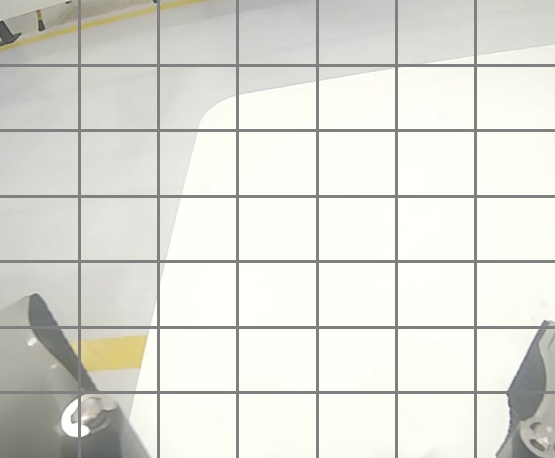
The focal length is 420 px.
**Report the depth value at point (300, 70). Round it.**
Approximately 206 cm.

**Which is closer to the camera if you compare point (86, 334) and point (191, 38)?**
Point (86, 334).

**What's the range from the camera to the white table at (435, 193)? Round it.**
Approximately 38 cm.

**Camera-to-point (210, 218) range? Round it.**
Approximately 42 cm.

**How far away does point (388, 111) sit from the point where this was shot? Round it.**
Approximately 48 cm.

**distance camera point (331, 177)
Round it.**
Approximately 42 cm.

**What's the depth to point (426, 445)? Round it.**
Approximately 23 cm.

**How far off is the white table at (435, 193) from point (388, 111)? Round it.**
Approximately 14 cm.

